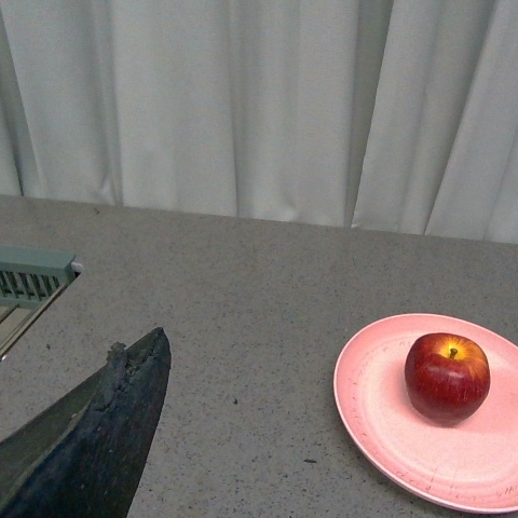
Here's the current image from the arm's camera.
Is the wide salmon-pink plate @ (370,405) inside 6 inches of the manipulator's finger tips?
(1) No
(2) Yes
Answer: (1)
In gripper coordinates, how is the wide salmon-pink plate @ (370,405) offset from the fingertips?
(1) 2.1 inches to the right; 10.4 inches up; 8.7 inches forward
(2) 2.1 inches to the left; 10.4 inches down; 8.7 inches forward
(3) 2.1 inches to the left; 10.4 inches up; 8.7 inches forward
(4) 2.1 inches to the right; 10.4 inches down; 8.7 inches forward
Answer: (4)
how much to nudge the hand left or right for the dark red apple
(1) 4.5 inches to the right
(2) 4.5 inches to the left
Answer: (1)
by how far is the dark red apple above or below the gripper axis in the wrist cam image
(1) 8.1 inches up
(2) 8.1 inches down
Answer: (2)
